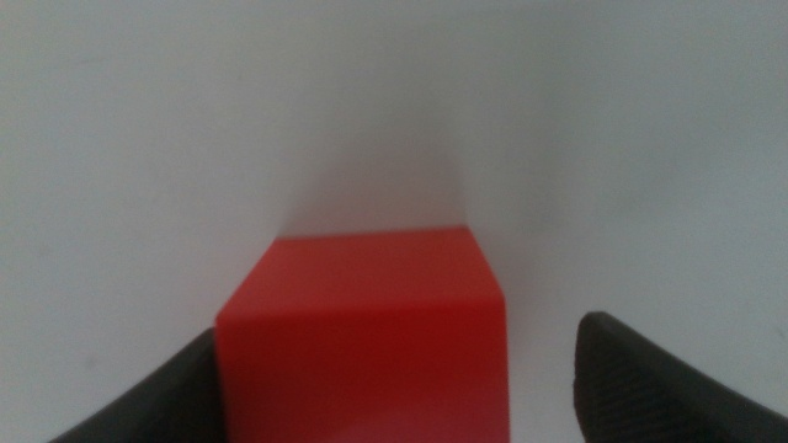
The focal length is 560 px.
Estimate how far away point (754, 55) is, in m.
0.14
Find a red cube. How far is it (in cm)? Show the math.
Position in the image: (363, 332)
Edge pixels: (215, 342), (505, 334)
Apparent size = √((505 - 215)² + (342 - 334)²) = 290 px
Actual size ≈ 5.3 cm
Distance = focal length × actual size / apparent size = 560 × 5.3 / 290 = 10.2 cm
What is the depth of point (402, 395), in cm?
10.2
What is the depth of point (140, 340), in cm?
15.4
